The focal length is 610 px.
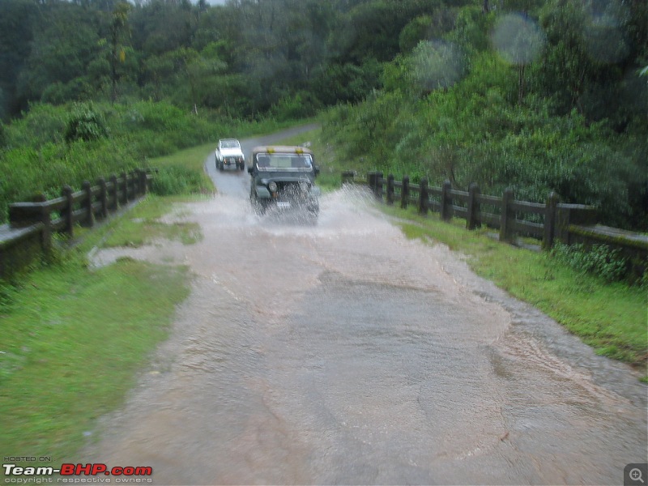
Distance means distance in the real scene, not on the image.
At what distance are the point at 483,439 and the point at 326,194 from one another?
63.3ft

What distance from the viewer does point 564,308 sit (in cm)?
804

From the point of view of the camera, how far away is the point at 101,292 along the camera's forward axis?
8242mm

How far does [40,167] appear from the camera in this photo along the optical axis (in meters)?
18.4

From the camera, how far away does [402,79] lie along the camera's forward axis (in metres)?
39.6

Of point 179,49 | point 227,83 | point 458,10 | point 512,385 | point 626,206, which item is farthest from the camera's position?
point 179,49

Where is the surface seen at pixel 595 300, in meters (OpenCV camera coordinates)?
(3.71, 0.79, 8.30)

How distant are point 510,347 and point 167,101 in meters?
62.5

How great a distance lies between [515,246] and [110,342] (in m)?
8.64

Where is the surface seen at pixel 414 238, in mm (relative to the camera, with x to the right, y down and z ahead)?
(2008, -99, 13508)

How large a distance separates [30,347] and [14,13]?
240 ft

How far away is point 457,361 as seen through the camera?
20.5 ft

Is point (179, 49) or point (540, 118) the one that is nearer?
point (540, 118)

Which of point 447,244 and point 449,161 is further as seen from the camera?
point 449,161

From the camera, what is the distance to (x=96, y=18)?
77.6 metres

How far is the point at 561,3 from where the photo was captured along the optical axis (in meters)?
23.1

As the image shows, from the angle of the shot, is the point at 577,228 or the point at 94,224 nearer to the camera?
the point at 577,228

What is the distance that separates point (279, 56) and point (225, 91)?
903 cm

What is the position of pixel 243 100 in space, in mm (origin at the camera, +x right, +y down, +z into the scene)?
(-9086, -16027, 68500)

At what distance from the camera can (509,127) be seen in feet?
84.2

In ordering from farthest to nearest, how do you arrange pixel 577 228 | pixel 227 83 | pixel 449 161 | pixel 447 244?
pixel 227 83 → pixel 449 161 → pixel 447 244 → pixel 577 228

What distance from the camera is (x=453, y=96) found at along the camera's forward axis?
30562 millimetres

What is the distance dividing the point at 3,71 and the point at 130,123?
87.7ft
